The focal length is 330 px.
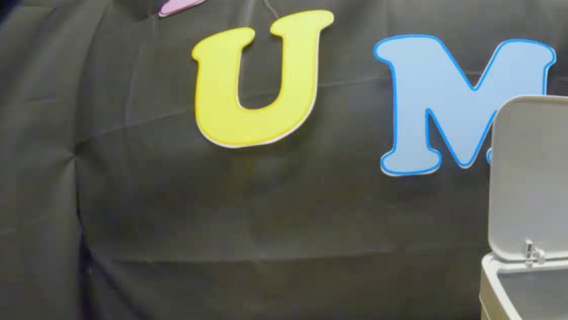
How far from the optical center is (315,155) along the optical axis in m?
0.947

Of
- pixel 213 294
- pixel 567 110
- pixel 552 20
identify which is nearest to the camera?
pixel 567 110

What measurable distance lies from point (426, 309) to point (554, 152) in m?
0.722

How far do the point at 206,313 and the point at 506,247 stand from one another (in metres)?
1.096

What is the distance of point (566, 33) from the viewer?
675mm

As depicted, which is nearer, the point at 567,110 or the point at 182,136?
the point at 567,110

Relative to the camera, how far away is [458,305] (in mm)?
786

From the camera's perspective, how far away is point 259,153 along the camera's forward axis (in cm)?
100.5

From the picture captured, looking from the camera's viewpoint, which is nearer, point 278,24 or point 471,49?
point 471,49

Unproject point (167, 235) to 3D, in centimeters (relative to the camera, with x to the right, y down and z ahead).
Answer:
(-44.8, 27.8, 113.0)

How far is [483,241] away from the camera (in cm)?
76.5

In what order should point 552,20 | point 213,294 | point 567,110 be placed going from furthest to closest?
1. point 213,294
2. point 552,20
3. point 567,110

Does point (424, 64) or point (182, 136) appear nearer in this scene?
point (424, 64)

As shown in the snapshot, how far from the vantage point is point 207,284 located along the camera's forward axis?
1.093 meters

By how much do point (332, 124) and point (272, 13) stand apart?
505mm

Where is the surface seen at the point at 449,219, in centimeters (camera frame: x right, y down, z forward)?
(45.7, 18.3, 80.5)

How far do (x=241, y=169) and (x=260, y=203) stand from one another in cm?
13.3

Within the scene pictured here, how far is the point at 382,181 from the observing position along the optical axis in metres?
0.878

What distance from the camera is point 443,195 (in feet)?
2.668

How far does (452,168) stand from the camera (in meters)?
0.808

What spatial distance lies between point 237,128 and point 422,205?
0.621 meters

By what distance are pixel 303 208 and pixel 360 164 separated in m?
0.224

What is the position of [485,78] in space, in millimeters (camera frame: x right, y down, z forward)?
(535, -293, 774)
